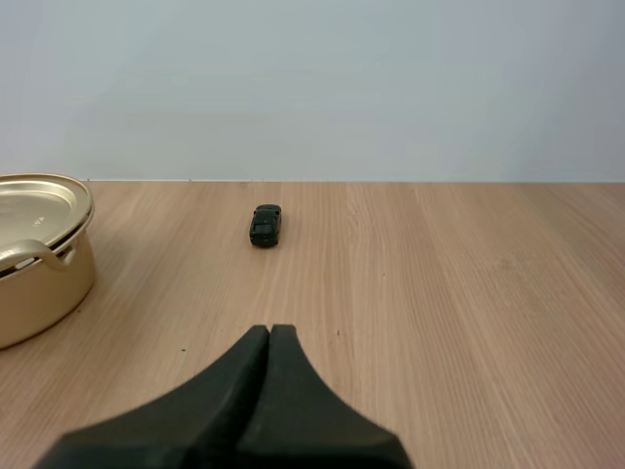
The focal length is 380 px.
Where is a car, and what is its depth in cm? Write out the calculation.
Location: (266, 225)
Edges: (251, 225), (280, 225)
Span in the image = 280 − 251 = 29 px
True span ≈ 2.8 cm
Depth = focal length × true span ÷ span in the image = 380 × 2.8 ÷ 29 = 36.7 cm
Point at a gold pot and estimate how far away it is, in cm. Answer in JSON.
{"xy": [46, 209], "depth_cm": 30.0}
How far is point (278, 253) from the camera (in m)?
0.363
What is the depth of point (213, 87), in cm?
42.4
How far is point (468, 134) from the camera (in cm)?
44.6
